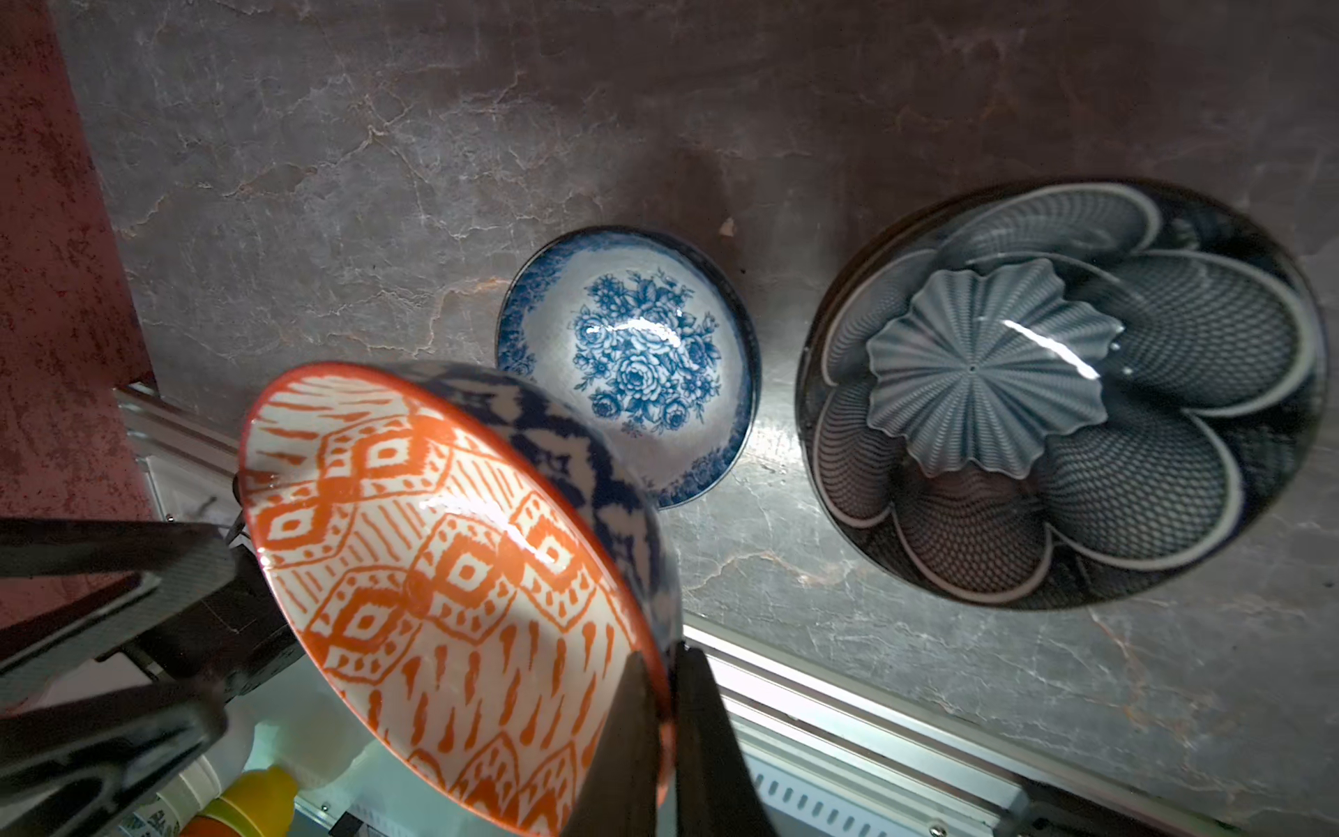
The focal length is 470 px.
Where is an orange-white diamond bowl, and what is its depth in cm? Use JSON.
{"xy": [450, 566], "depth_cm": 15.1}
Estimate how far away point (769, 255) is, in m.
0.233
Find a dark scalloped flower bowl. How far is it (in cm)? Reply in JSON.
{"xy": [1051, 390], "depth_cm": 15.7}
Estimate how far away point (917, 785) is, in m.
0.310
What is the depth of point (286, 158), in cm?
30.6
